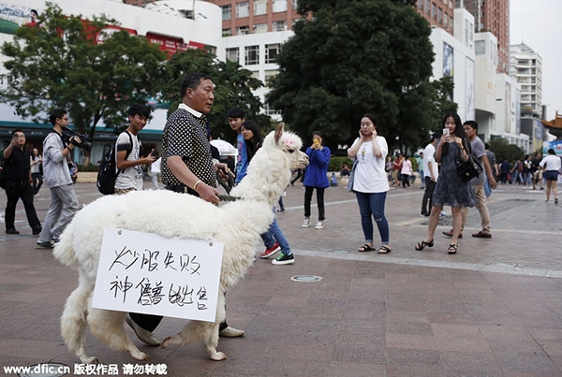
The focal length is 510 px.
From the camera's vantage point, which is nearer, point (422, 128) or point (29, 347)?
point (29, 347)

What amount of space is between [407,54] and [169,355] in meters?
33.2

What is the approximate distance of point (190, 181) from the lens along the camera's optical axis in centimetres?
358

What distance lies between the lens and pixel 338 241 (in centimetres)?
889

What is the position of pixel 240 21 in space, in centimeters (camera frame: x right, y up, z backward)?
(-559, 2288, -7056)

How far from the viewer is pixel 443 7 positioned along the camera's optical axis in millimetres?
77062

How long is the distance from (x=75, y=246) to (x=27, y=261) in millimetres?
4331

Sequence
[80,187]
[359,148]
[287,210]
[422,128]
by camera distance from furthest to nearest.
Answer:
[422,128] > [80,187] > [287,210] > [359,148]

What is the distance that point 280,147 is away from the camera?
364 centimetres

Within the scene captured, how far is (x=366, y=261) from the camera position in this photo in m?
7.07

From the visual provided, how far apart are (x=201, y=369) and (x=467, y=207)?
5.88 meters

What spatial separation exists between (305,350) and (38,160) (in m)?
12.7

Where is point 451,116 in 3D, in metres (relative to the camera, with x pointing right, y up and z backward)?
(2.50, 1.06, -7.55)

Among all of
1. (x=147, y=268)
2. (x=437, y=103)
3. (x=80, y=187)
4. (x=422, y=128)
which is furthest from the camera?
(x=437, y=103)

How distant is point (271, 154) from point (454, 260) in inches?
180

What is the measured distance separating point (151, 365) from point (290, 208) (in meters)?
11.5

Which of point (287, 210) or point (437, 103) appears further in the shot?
point (437, 103)

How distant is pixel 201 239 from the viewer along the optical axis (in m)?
3.25

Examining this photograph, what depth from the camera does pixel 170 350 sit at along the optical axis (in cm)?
375

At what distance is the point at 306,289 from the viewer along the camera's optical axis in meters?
5.53

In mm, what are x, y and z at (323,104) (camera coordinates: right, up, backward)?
(2728, 5395, -32906)

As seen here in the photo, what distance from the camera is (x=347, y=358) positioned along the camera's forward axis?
11.7 ft

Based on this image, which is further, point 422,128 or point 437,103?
point 437,103
